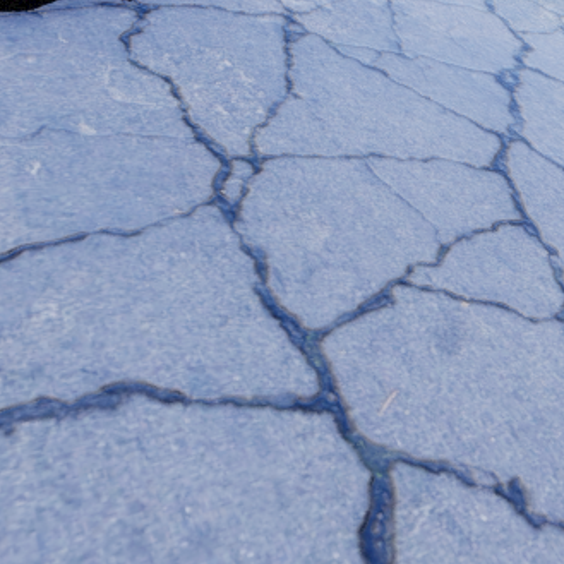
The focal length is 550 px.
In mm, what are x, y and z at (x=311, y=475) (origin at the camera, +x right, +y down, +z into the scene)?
(52, 342, 925)

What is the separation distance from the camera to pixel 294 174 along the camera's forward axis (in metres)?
1.54

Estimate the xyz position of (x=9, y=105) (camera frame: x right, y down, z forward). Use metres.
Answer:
(-0.65, -0.41, 1.53)

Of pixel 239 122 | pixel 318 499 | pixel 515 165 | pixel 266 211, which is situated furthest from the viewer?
pixel 515 165

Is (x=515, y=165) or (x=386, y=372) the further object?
(x=515, y=165)

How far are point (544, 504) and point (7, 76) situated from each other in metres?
1.65

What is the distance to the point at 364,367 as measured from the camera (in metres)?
1.11

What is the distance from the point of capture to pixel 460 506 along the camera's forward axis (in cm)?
91

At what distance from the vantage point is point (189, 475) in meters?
0.90

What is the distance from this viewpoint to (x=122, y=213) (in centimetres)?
132

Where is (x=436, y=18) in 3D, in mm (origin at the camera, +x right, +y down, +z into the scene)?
(689, -1128, 2525)

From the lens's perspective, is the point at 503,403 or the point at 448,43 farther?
the point at 448,43

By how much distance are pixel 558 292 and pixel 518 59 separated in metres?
1.44

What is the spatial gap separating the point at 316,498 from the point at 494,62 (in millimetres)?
2078

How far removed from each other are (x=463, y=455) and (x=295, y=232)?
67 centimetres

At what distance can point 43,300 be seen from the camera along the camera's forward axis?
1119mm

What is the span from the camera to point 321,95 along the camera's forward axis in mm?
1865

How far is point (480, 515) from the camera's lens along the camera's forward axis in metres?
0.91

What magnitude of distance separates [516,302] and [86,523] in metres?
1.06

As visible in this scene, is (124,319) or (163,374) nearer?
(163,374)

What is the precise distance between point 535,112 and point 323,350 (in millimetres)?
1518

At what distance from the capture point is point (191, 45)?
1.92 meters

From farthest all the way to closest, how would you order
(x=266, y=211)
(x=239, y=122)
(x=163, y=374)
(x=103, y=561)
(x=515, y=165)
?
(x=515, y=165) → (x=239, y=122) → (x=266, y=211) → (x=163, y=374) → (x=103, y=561)
